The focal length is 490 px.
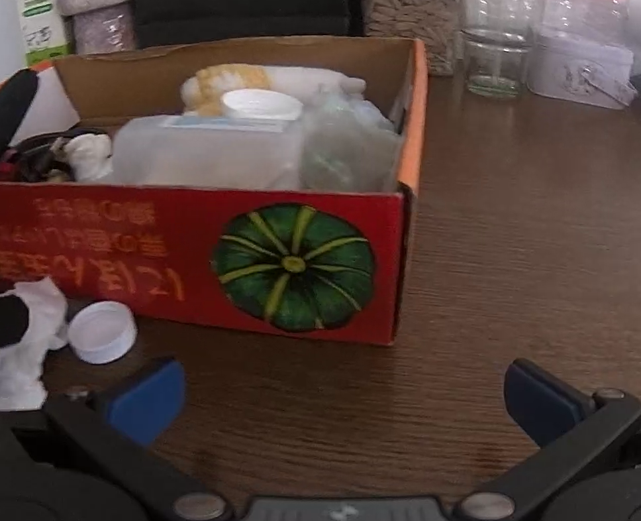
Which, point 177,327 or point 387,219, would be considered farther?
point 177,327

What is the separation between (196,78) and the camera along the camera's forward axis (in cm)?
29.6

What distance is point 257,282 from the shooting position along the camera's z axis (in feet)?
0.60

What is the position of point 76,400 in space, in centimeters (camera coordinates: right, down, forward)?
(-4.7, 2.7, 8.4)

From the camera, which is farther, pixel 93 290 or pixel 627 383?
pixel 93 290

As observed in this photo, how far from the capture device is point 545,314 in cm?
20.6

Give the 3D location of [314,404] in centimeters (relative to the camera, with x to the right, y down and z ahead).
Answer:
(-0.3, 5.3, 17.6)

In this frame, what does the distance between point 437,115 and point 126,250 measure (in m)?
0.30

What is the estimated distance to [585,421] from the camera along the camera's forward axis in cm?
7.5

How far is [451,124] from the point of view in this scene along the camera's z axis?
37.6cm

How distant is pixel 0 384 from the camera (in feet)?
0.55

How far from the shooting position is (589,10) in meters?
0.44

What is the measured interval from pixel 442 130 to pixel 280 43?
14.2 cm

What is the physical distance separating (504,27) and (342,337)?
40.8cm

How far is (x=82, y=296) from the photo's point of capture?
212 mm

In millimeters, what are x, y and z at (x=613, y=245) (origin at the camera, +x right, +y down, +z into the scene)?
(165, -7, 242)

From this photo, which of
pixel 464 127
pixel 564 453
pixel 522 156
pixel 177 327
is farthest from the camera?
pixel 464 127

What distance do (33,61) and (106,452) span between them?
0.72m

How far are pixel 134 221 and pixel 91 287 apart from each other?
0.05 meters

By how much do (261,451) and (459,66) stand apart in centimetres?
45.9

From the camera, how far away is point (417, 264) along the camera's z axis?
0.24m

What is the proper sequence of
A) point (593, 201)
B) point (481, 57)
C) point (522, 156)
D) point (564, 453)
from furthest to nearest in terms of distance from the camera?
point (481, 57)
point (522, 156)
point (593, 201)
point (564, 453)

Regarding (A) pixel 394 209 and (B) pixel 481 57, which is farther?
(B) pixel 481 57
